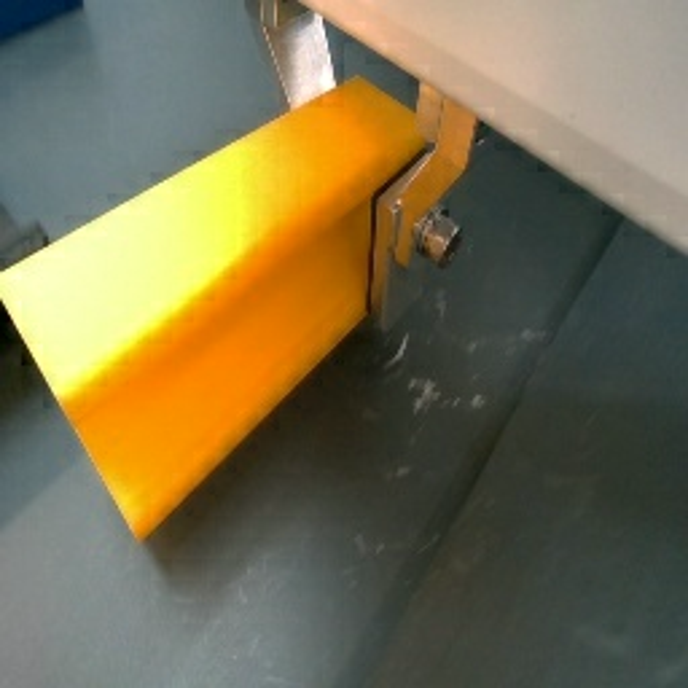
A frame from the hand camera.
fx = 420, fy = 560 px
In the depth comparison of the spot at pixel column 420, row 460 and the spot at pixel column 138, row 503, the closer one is the spot at pixel column 138, row 503.
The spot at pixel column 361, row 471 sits 0.129 m from the camera.
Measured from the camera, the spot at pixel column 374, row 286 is 0.133 m away.
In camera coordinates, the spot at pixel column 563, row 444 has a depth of 0.110 m.
